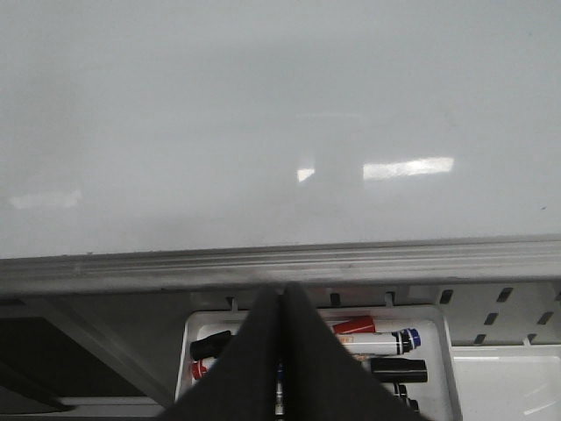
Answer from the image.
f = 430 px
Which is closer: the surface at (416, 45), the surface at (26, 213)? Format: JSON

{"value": "surface at (416, 45)"}

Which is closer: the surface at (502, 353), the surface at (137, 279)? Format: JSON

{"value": "surface at (137, 279)"}

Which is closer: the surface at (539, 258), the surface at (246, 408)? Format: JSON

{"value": "surface at (246, 408)"}

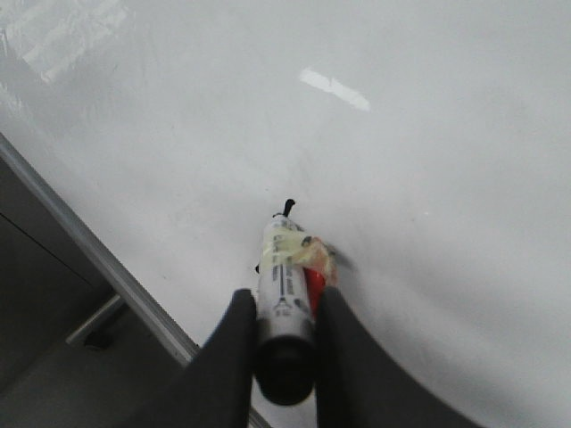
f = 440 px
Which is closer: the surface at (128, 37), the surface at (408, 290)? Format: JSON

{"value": "surface at (408, 290)"}

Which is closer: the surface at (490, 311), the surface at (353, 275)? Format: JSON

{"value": "surface at (490, 311)"}

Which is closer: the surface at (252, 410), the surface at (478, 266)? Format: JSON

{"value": "surface at (252, 410)"}

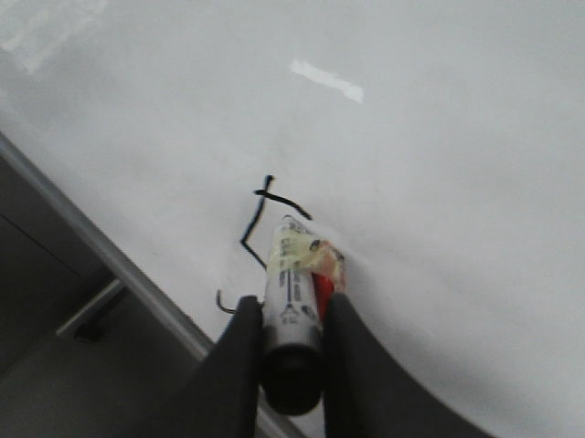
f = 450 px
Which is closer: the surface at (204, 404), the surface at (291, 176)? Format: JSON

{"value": "surface at (204, 404)"}

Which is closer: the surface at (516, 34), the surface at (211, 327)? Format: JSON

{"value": "surface at (516, 34)"}

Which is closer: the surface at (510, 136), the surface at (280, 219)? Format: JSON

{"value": "surface at (510, 136)"}

